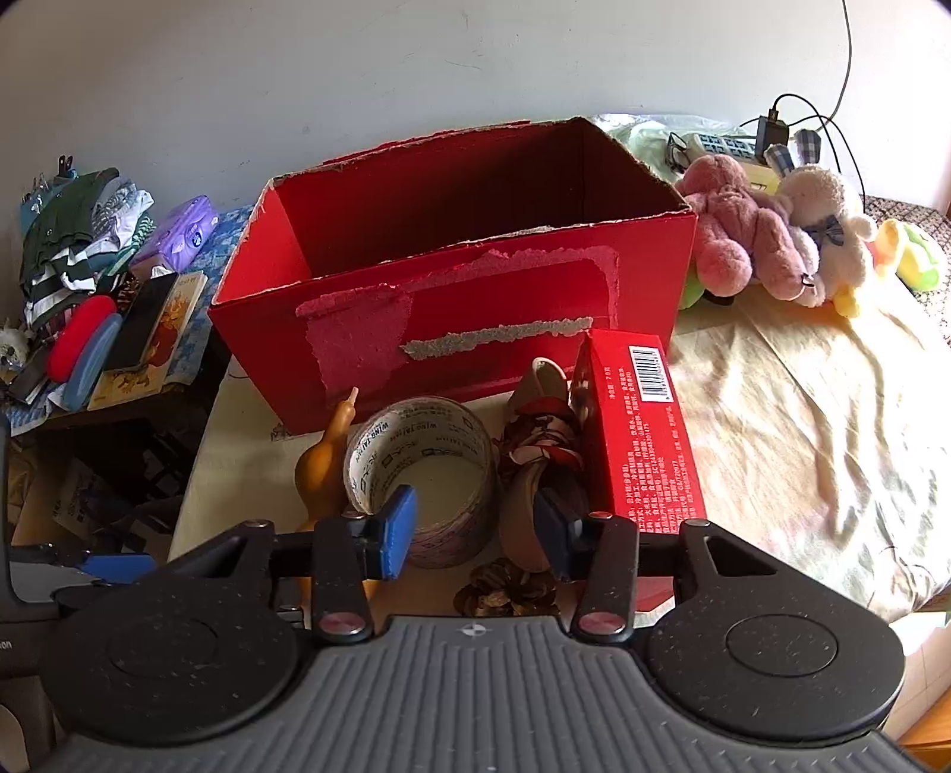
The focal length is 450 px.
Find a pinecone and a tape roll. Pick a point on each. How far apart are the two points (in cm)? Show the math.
Pinecone: pixel (500, 588), depth: about 19.2 cm
Tape roll: pixel (431, 444), depth: about 26.5 cm
Offset across the image: about 7.1 cm
Depth offset = 26.5 - 19.2 = 7.3 cm
Straight-line distance = sqrt(offset across the image^2 + depth offset^2) = sqrt(7.1^2 + 7.3^2) = 10.2 cm
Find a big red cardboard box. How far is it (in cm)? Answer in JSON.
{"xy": [434, 264], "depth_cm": 21.6}
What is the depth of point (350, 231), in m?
0.386
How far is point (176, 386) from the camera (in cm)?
38.9
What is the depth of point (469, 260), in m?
0.218
